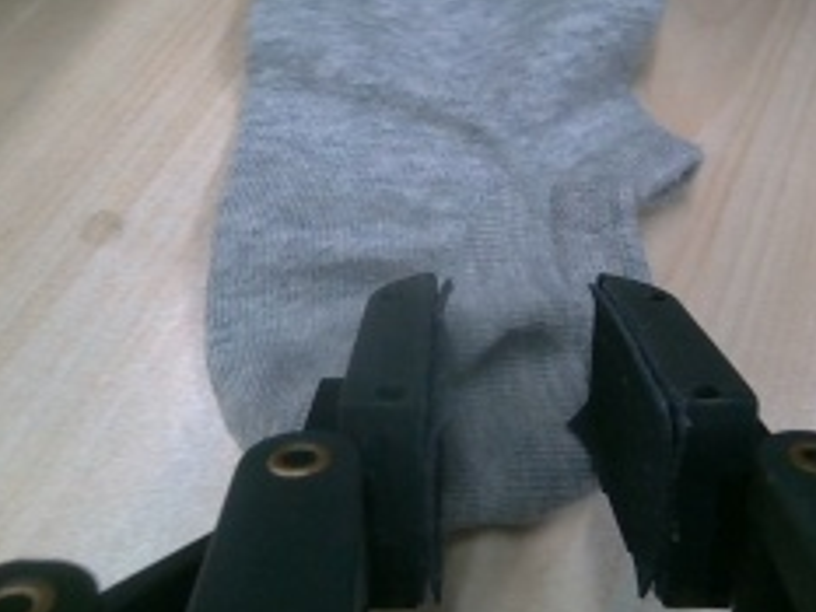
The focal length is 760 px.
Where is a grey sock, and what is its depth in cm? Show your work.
Position in the image: (457, 155)
Edge pixels: (235, 158), (637, 222)
Size in the image = sqrt((637 - 235)^2 + (222 - 158)^2) = 407 px
Actual size: about 6.0 cm
Depth = focal length * actual size / size in the image = 760 * 6.0 / 407 = 11.2 cm
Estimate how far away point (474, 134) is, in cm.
11.8
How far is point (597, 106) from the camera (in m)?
0.130
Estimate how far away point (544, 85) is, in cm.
12.5
